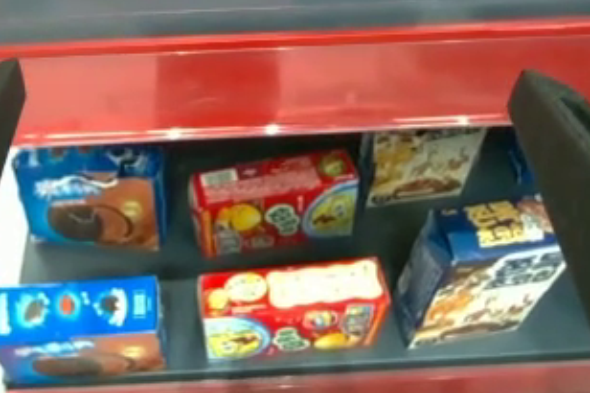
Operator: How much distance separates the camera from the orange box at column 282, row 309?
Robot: Maybe 46.4 cm.
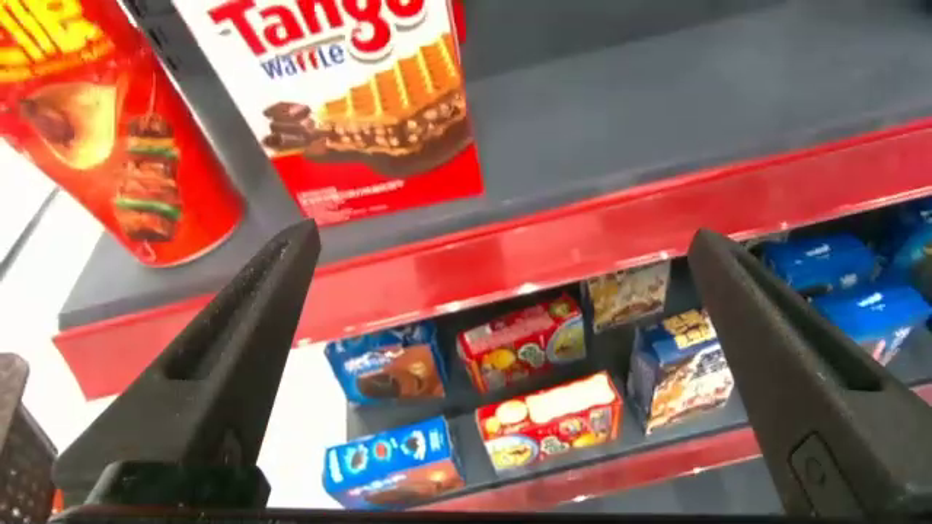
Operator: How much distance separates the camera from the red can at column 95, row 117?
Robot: Maybe 19.2 cm.
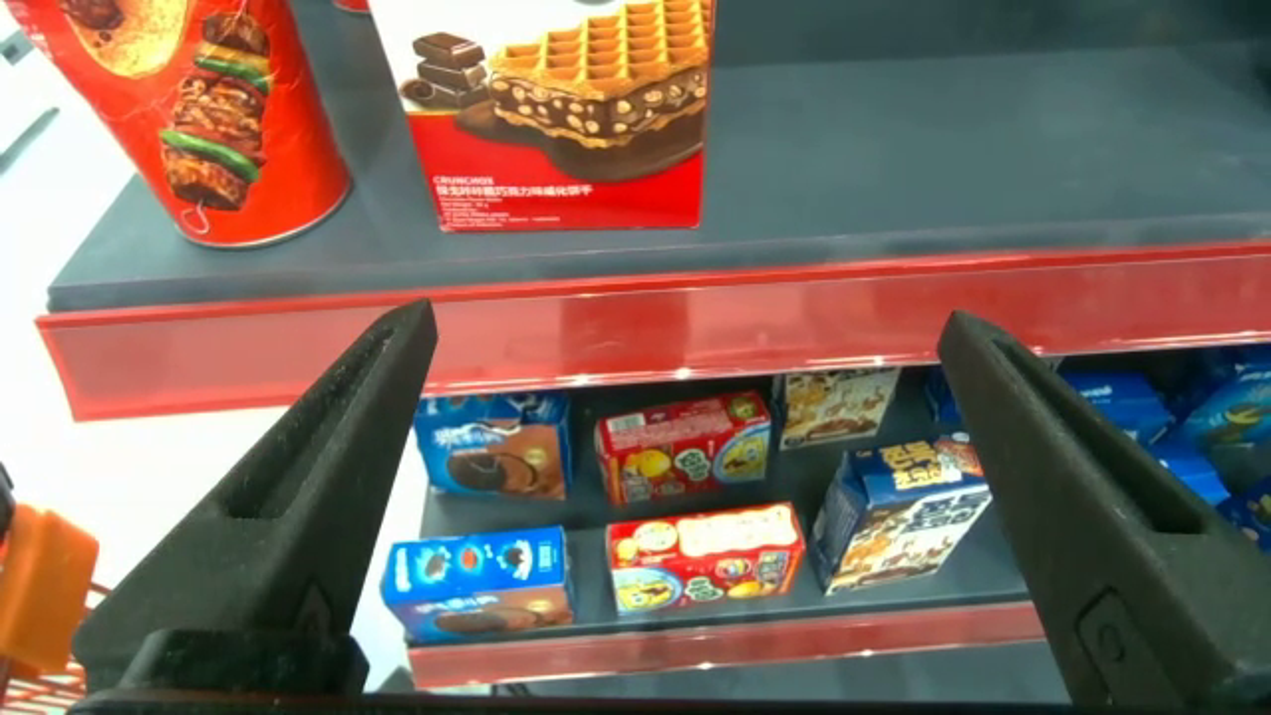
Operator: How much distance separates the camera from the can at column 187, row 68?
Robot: Maybe 18.6 cm.
